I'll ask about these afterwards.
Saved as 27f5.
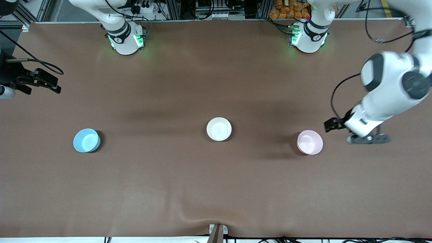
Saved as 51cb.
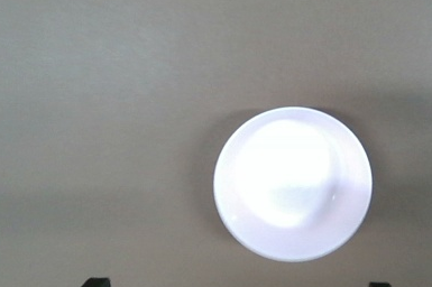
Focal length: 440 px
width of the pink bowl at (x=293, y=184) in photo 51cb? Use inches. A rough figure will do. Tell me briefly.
Measured across, the pink bowl at (x=293, y=184) in photo 51cb comes to 5 inches.
